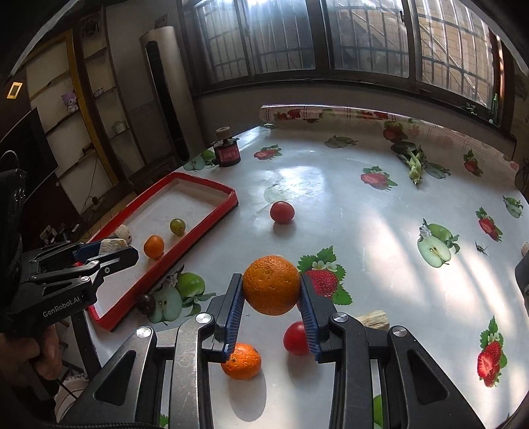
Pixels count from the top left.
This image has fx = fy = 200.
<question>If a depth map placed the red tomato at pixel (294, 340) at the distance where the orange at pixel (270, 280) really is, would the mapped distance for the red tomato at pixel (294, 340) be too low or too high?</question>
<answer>too low</answer>
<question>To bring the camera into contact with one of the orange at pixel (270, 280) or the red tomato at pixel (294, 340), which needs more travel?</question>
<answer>the red tomato</answer>
